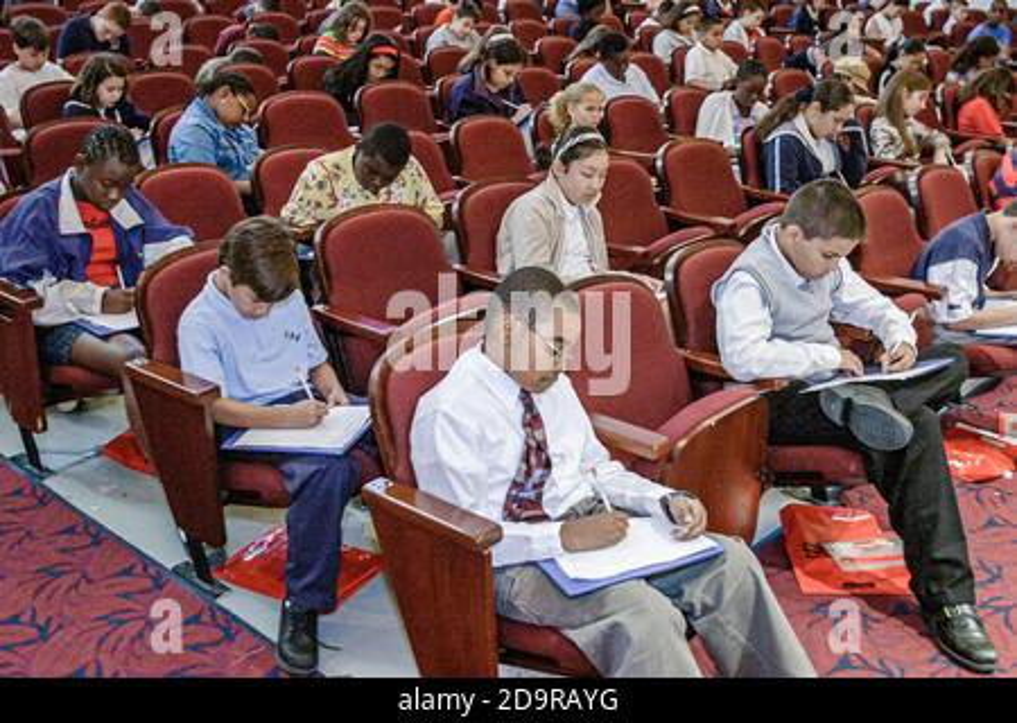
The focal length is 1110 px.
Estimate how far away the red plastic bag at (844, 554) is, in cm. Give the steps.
Edges: (784, 549), (902, 549)
Real span ≈ 27.9 cm
Span in the image = 902 − 784 = 118 px
Distance = focal length × real span / span in the image = 1110 × 27.9 / 118 = 262.4 cm
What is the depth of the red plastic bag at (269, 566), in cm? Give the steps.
Edges: (216, 574), (381, 563)
Real span ≈ 38.0 cm
Span in the image = √((381 − 216)² + (574 − 563)²) = 165 px
Distance = focal length × real span / span in the image = 1110 × 38.0 / 165 = 255.6 cm
